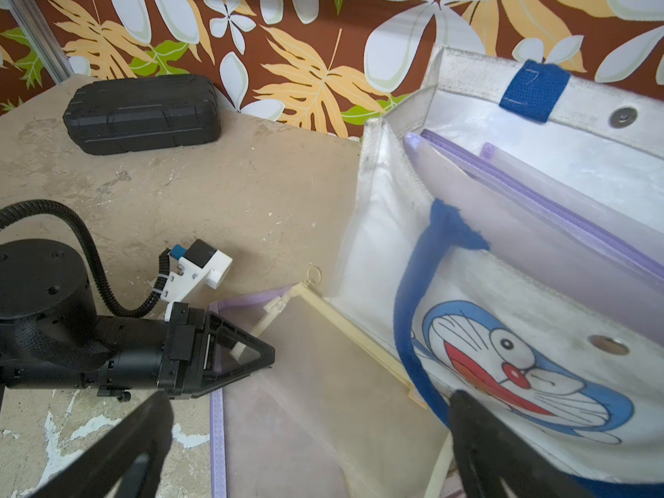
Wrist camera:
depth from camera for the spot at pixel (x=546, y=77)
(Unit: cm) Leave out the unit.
23.8
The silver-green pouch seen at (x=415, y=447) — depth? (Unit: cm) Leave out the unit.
Silver-green pouch not found.
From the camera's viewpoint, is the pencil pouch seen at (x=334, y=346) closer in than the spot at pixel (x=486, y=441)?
No.
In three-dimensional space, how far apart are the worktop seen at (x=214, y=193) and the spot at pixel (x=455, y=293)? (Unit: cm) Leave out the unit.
39.8
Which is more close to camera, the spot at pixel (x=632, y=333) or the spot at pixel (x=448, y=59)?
spot at pixel (x=632, y=333)
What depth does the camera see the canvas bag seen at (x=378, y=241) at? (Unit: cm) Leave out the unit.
22.7
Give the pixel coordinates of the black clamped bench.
No black clamped bench visible.
